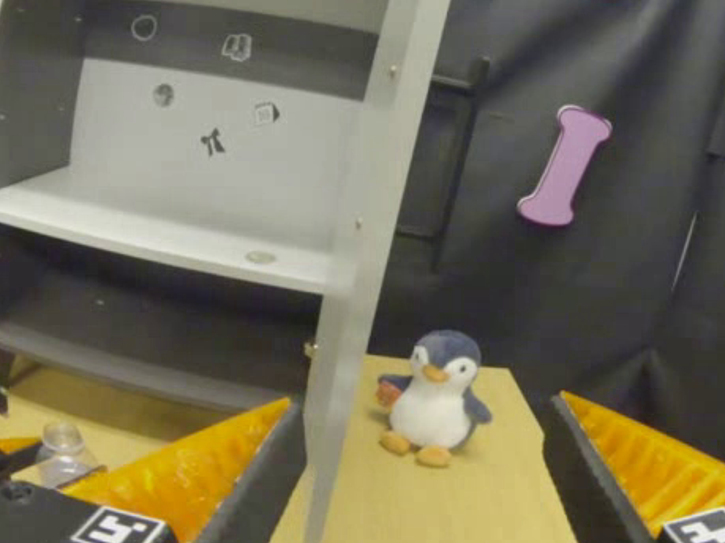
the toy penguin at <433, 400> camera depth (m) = 0.782
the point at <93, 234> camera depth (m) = 0.548
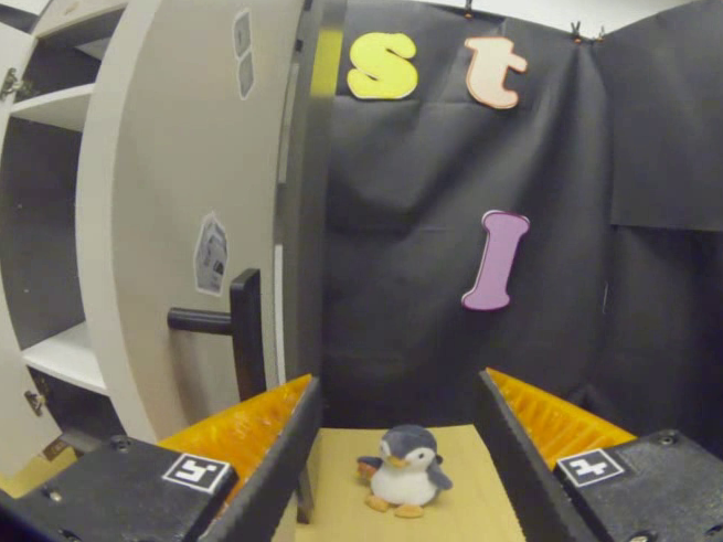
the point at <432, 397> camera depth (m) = 0.989
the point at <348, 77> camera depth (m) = 0.819
